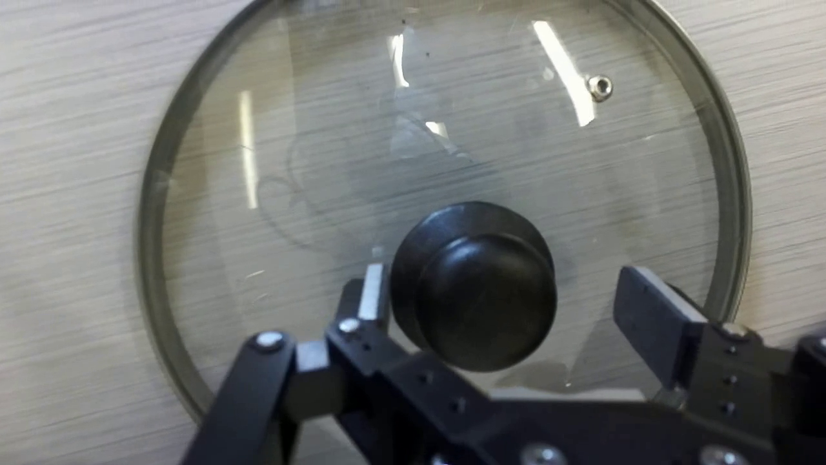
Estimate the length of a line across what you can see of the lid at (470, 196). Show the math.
Actual size ≈ 25.4 cm
Edge pixels: (140, 212), (748, 184)
Size in the image = √((748 - 140)² + (212 - 184)²) = 609 px
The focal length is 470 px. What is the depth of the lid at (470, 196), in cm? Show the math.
Distance from the camera = focal length · actual size / size in the image = 470 · 25.4 / 609 = 19.6 cm
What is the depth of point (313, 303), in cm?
20.4
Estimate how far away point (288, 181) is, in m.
0.192
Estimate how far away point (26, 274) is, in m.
0.191
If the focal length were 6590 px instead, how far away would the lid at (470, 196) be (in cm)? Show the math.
Distance from the camera = focal length · actual size / size in the image = 6590 · 25.4 / 609 = 274.9 cm
